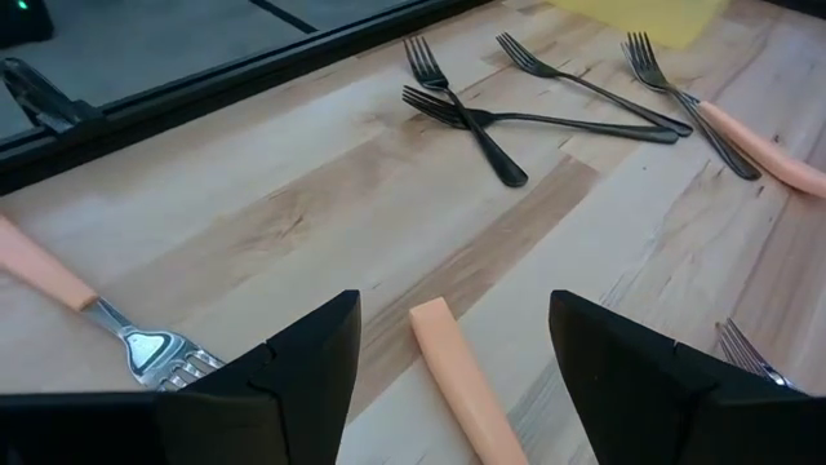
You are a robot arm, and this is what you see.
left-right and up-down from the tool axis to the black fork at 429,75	Left 2 mm, up 63 mm.
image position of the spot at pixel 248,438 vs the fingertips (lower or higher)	Lower.
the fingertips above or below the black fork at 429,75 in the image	Below.
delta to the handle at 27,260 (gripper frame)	Left 196 mm, down 22 mm, forward 84 mm.
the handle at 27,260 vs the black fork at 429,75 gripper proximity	The handle.
